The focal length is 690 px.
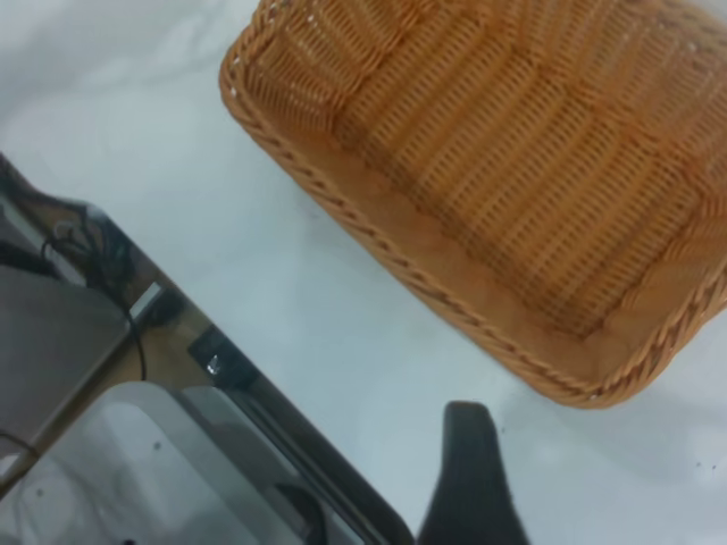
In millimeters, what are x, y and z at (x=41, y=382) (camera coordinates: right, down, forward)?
(-529, 175, 1166)

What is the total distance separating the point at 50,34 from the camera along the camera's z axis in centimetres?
53.7

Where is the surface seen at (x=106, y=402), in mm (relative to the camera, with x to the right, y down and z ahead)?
(-288, 143, 798)

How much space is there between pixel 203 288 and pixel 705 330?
31.9 centimetres

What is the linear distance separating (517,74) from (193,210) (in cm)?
23.8

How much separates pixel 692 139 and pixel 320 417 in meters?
0.279

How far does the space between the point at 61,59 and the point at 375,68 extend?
0.814 feet

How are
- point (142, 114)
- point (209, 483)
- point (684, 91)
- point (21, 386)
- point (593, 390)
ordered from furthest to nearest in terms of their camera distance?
point (21, 386)
point (209, 483)
point (142, 114)
point (684, 91)
point (593, 390)

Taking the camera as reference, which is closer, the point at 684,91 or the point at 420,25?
the point at 684,91

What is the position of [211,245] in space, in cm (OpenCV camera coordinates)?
(-10.2, -2.2, 48.2)

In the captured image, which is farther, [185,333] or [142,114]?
[185,333]

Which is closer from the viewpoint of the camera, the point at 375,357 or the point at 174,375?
the point at 375,357

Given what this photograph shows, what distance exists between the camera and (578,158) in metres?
0.428

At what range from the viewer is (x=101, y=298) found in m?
1.337

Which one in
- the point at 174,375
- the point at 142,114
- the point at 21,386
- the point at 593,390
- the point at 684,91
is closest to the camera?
the point at 593,390

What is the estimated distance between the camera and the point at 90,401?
1.350 meters

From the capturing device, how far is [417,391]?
437mm

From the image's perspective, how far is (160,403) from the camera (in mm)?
801

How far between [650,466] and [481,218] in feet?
0.575

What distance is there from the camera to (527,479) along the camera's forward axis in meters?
0.416

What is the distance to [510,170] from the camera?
43.4cm

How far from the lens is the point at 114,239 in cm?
140.7

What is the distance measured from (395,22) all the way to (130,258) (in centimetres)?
107.2
